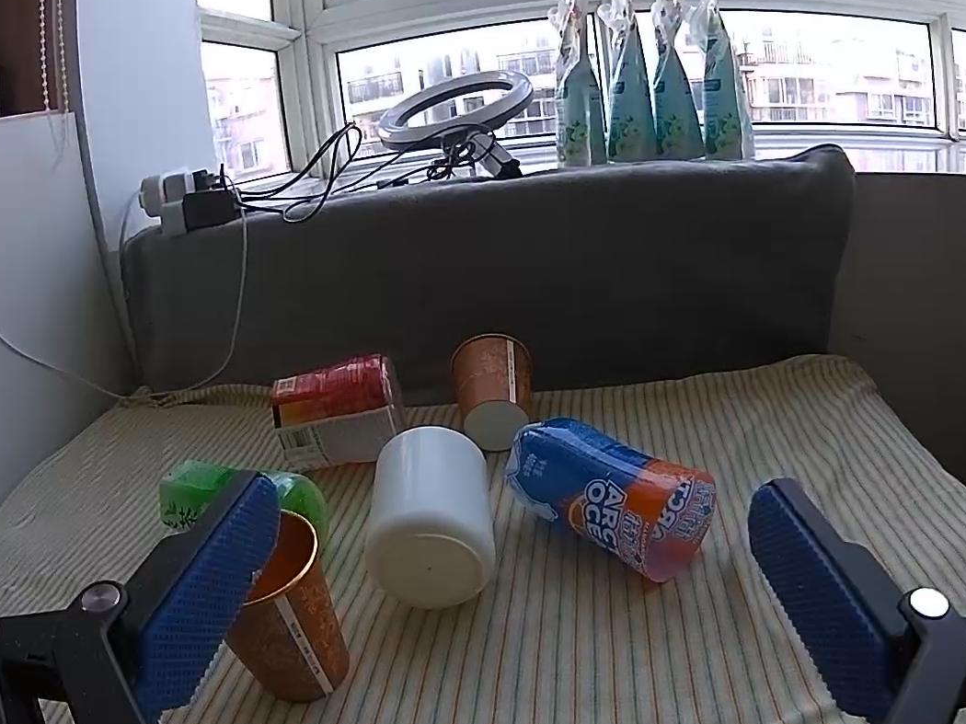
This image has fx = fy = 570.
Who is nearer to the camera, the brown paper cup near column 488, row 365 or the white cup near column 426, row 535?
The white cup.
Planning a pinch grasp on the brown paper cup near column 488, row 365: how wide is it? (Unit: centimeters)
About 6 centimeters.
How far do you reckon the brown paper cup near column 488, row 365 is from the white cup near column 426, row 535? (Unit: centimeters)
About 20 centimeters.
